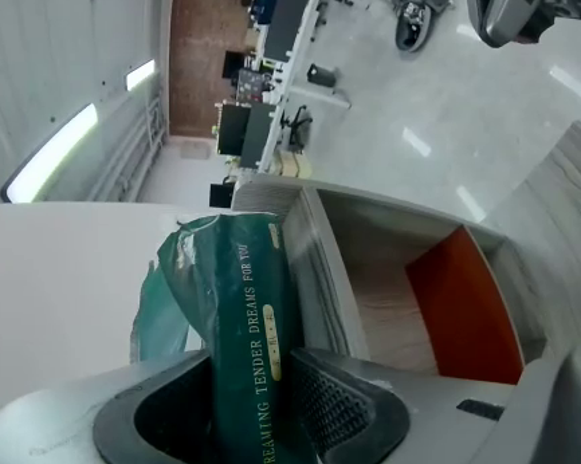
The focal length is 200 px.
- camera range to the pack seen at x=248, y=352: 7.8 cm
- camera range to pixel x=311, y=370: 7.1 cm
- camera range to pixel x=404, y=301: 30.5 cm
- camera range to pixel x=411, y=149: 149.1 cm
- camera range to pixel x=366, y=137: 194.3 cm
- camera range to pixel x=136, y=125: 269.3 cm
